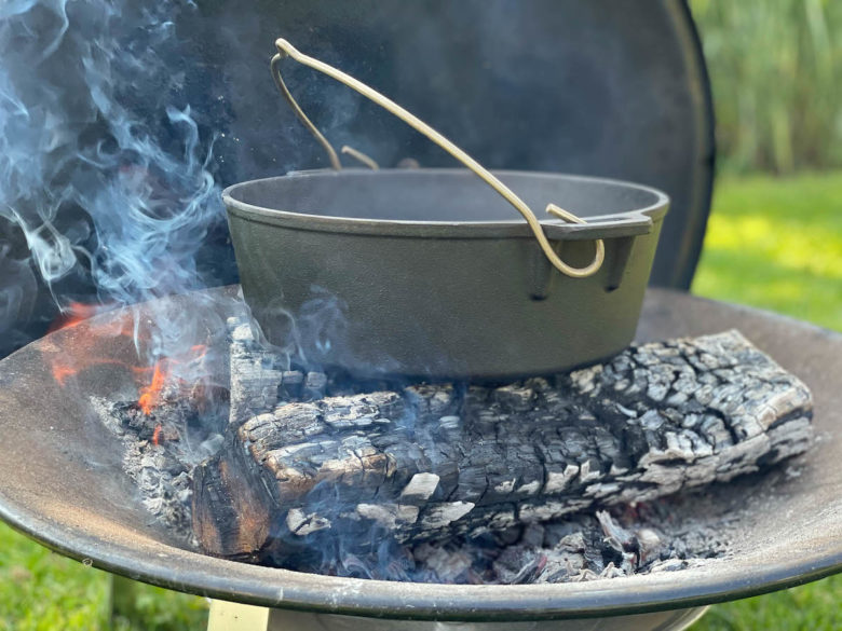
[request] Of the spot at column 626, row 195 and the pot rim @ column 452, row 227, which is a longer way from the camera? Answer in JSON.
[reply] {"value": "spot at column 626, row 195"}
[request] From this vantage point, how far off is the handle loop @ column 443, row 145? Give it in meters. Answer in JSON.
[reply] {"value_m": 0.854}
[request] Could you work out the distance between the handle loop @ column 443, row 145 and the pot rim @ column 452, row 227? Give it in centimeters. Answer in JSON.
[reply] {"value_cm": 5.4}
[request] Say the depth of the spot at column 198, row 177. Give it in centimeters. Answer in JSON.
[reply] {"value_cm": 111.2}
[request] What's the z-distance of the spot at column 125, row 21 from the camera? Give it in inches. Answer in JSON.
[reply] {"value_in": 41.9}
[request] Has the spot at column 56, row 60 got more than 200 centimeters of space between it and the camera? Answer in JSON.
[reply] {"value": false}
